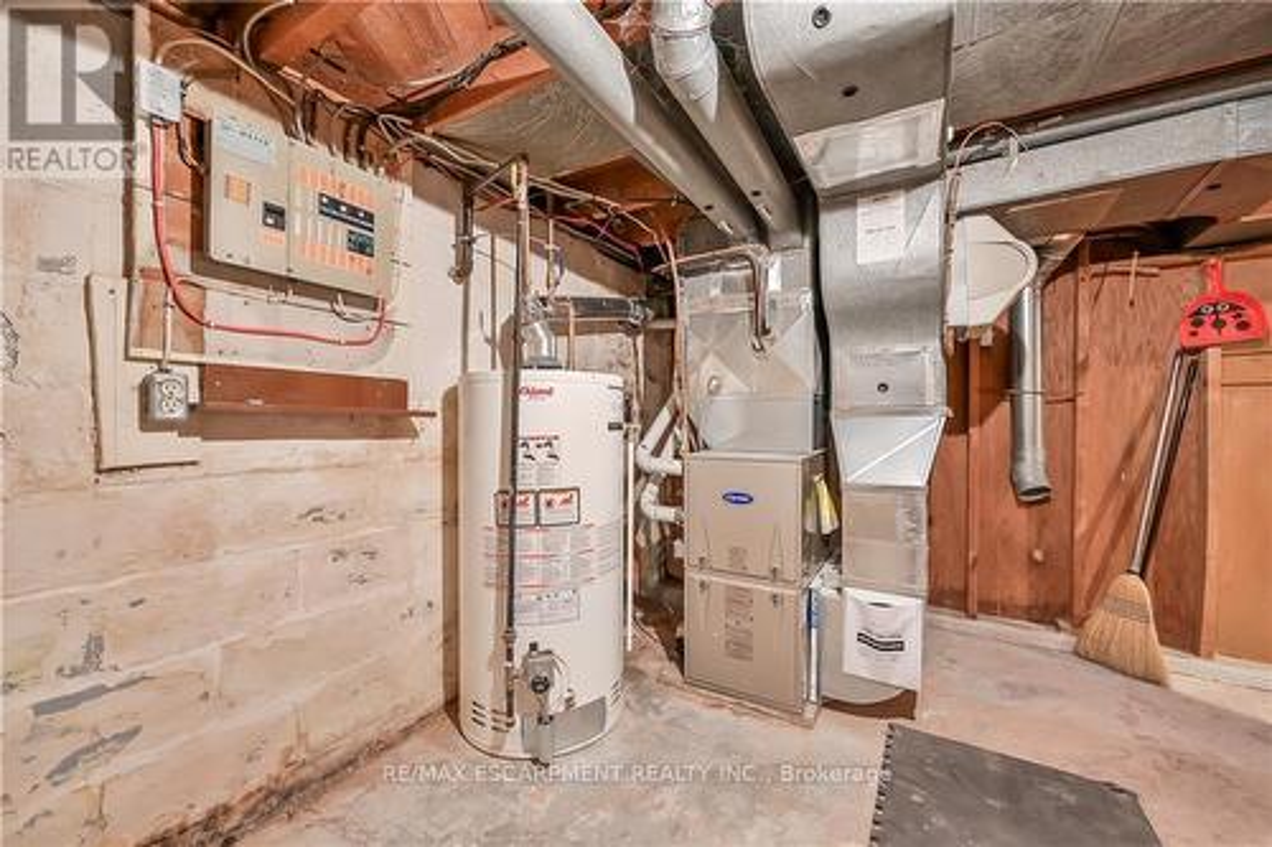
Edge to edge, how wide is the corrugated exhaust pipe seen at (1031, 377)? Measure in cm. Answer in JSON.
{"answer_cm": 11.4}
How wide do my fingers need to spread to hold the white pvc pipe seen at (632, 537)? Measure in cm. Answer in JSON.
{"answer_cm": 1.8}
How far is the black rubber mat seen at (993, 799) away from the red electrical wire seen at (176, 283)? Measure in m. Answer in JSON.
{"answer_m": 2.368}
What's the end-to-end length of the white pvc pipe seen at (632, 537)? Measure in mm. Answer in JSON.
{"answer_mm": 756}
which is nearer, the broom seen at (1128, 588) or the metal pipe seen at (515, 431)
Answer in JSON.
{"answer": "metal pipe"}
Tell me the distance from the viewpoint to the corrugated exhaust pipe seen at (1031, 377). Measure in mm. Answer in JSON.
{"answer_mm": 2604}
